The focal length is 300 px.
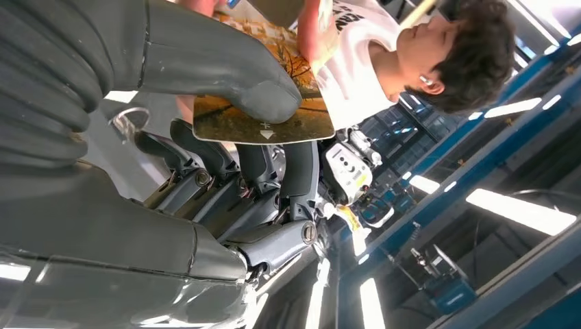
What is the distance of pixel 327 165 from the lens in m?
2.058

